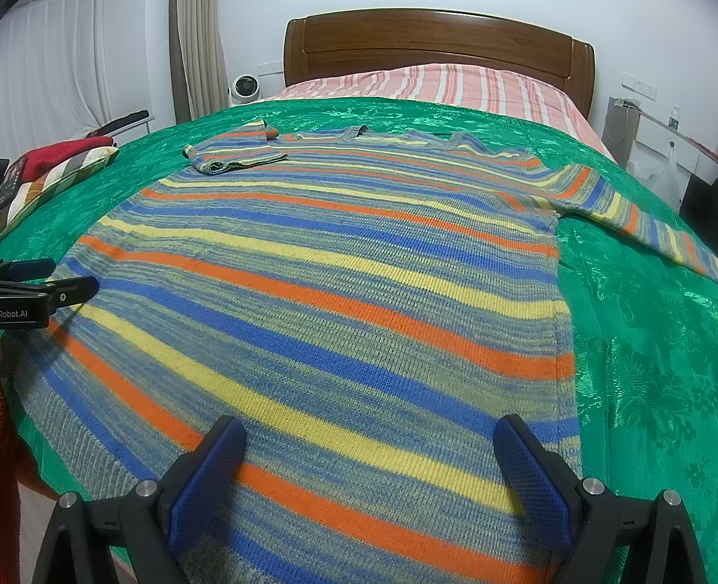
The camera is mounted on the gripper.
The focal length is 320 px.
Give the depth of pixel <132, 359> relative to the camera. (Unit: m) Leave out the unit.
0.121
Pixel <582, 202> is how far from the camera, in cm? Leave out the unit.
26.9
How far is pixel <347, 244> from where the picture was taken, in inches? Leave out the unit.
6.8
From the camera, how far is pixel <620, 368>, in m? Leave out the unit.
0.107
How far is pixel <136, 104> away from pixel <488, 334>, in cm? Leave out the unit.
280.5
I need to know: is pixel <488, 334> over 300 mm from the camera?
no
